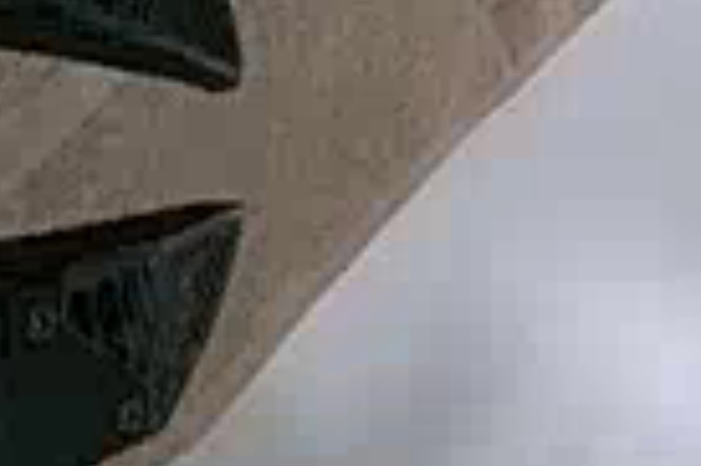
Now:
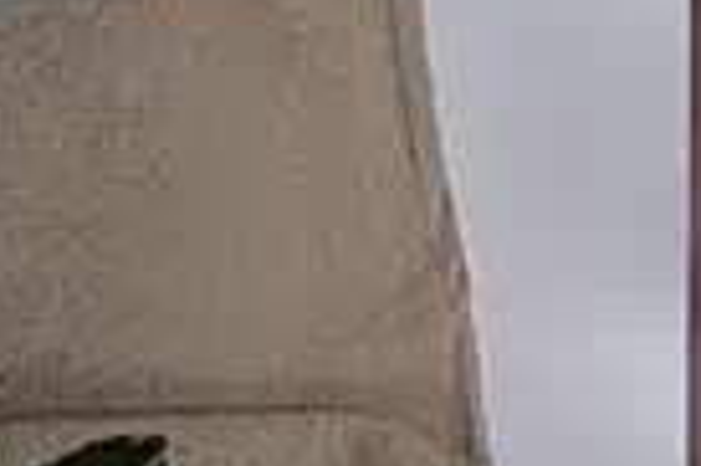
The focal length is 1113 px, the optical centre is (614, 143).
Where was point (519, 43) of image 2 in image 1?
out of view
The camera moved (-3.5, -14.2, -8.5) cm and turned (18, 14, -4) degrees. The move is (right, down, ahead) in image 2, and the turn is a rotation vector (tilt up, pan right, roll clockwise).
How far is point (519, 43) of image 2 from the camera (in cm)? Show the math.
In image 1: out of view, so can't triangulate
Depth by eye ~ 43.9 cm
